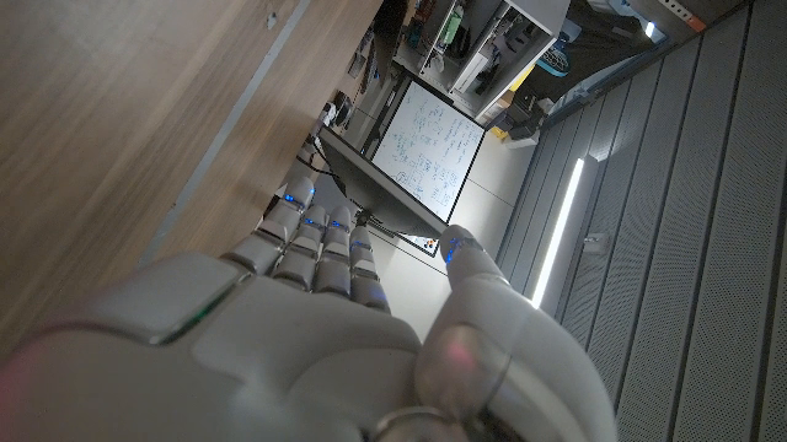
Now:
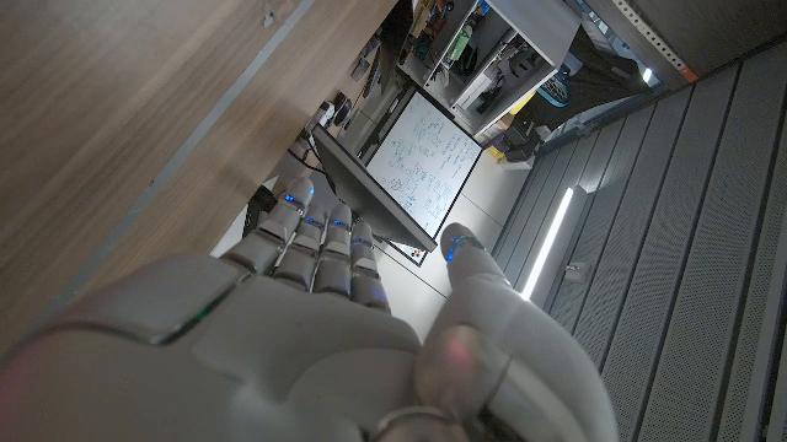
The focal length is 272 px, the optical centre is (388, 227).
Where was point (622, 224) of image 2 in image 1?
[639, 188]
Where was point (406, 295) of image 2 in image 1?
[421, 285]
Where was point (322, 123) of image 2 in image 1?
[327, 124]
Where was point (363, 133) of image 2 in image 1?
[363, 130]
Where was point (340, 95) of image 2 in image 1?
[339, 94]
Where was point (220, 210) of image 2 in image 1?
[239, 224]
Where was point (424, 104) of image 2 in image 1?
[422, 93]
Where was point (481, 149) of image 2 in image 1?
[484, 130]
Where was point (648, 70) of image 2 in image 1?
[651, 25]
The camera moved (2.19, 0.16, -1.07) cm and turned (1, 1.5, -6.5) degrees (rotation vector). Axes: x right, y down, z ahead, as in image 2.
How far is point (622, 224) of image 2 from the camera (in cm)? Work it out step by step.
In image 1: (639, 188)
Lens distortion: small
Without the rotation = (639, 188) rotated by (-1, -1.5, 6.5) degrees = (628, 221)
Shift in x = 628 - 622 = 6 px, too small to triangulate
Depth ≈ 157.3 cm
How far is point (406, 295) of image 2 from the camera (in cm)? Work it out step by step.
In image 1: (421, 285)
Lens distortion: small
Without the rotation = (421, 285) rotated by (-1, -1.5, 6.5) degrees = (407, 293)
Shift in y = 293 - 295 = -2 px, too small to triangulate
Depth ≈ 235.8 cm
